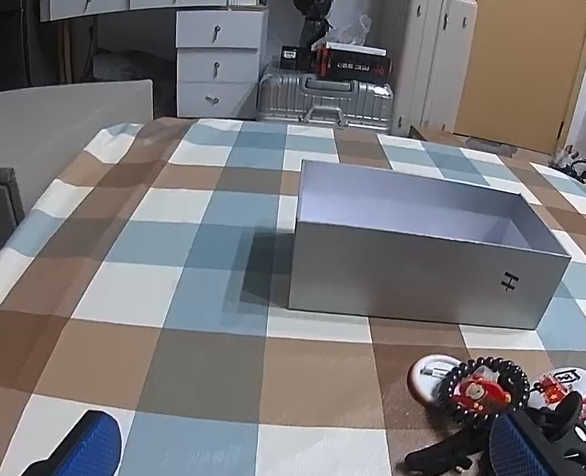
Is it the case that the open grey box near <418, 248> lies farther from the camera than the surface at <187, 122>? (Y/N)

N.

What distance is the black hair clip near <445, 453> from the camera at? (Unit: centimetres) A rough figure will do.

The depth is 18 centimetres.

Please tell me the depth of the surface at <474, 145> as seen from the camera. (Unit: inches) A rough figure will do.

Roughly 85 inches from the viewpoint.

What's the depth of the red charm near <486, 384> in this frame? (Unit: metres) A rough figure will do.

The camera is 0.19 metres from the red charm near <486, 384>.

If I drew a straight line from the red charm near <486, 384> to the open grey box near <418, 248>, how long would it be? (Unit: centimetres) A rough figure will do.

Around 9 centimetres.

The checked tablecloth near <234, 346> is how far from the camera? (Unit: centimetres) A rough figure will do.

It's 24 centimetres away.

